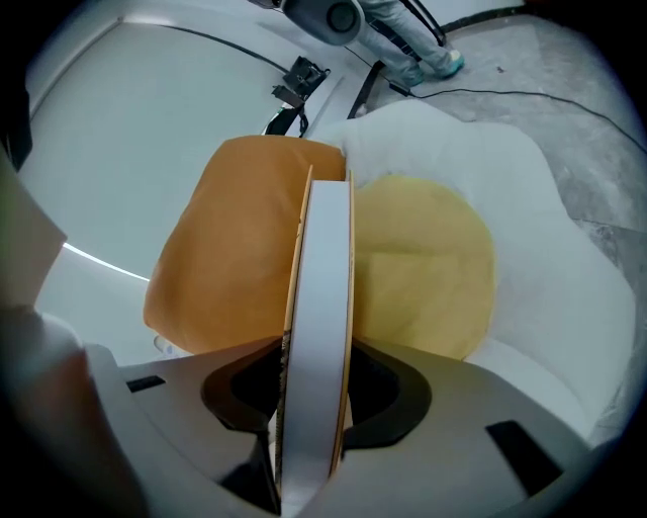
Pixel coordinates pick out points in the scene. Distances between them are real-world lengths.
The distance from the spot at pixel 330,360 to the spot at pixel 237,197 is 0.271 meters.
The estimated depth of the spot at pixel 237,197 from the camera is 0.231 meters.
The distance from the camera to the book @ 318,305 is 0.079 meters.
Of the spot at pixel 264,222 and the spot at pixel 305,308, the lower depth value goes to the spot at pixel 305,308.
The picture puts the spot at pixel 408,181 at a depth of 0.212 meters.
